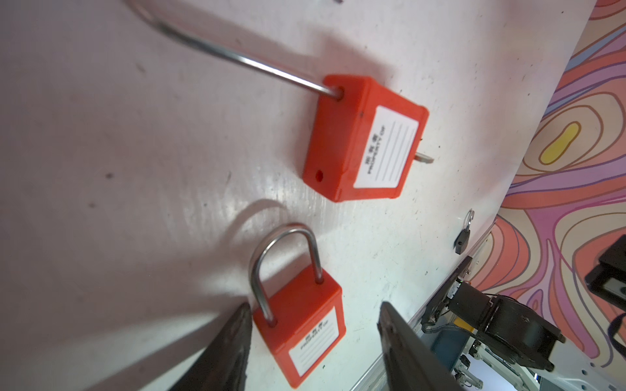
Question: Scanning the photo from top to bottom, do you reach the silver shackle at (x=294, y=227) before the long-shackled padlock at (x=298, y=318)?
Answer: yes

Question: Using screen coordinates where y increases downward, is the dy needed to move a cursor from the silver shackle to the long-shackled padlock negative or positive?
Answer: positive

